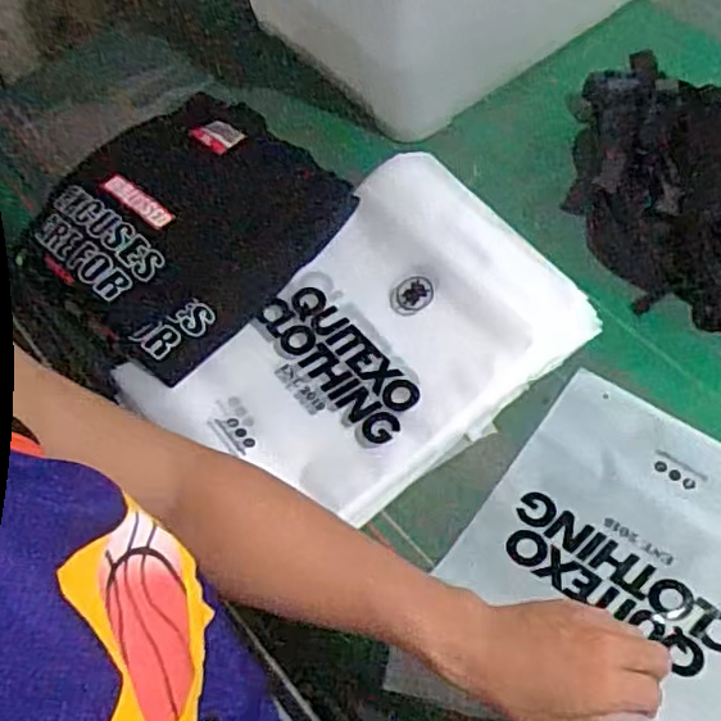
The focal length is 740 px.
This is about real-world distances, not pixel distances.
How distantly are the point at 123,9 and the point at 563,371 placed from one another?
3.849 ft

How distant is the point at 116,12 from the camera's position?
1393 mm

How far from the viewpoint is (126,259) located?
2.401ft

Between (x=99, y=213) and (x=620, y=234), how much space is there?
543 millimetres

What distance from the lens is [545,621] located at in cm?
46.6

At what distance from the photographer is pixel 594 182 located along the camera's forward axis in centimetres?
80.0

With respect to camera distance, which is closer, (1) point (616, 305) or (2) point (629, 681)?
(2) point (629, 681)

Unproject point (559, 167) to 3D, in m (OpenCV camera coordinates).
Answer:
(0.221, -0.214, 0.817)

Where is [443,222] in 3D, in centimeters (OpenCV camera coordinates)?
(8.3, -13.8, 73.6)

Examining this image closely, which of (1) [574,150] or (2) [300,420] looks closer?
(2) [300,420]

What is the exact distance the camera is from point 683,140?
2.614 ft

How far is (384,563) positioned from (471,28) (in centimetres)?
58.5

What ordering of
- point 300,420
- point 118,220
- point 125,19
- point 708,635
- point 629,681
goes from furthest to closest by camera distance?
point 125,19 → point 118,220 → point 300,420 → point 708,635 → point 629,681

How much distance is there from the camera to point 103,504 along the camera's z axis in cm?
33.1

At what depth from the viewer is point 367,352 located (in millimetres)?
704

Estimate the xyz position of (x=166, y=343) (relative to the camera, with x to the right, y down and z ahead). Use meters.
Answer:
(-0.185, -0.017, 0.704)

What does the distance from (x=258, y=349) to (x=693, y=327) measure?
42.8cm

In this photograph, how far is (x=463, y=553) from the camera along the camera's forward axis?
621mm

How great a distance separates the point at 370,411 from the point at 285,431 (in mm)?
80

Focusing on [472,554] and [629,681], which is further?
[472,554]

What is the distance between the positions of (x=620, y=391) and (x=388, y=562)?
331mm

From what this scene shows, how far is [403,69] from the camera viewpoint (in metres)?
0.83

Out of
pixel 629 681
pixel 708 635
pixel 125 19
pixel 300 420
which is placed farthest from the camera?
pixel 125 19
